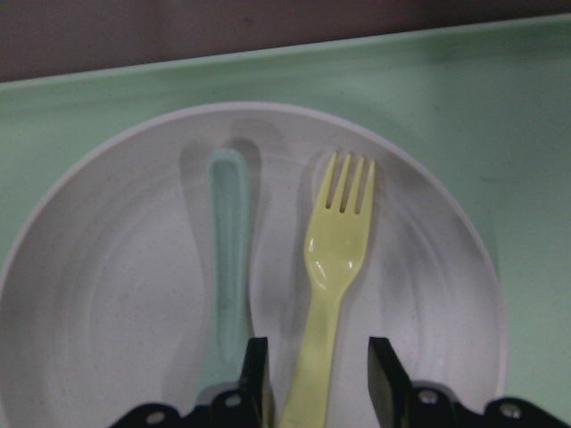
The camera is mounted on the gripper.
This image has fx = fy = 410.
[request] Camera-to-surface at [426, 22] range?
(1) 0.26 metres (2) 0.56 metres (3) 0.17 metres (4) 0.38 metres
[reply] 3
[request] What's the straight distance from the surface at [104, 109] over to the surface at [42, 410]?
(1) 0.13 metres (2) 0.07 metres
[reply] 1
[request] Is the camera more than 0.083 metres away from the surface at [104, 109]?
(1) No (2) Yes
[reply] 2
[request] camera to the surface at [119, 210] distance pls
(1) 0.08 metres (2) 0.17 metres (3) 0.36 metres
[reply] 2
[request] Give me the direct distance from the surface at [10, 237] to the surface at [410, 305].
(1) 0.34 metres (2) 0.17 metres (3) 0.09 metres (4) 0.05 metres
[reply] 2
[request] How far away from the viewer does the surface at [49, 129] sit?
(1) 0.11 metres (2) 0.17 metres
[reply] 2
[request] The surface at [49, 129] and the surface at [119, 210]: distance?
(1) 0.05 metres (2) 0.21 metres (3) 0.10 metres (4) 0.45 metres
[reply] 1
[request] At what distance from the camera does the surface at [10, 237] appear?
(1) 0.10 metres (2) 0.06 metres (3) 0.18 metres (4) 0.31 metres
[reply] 3
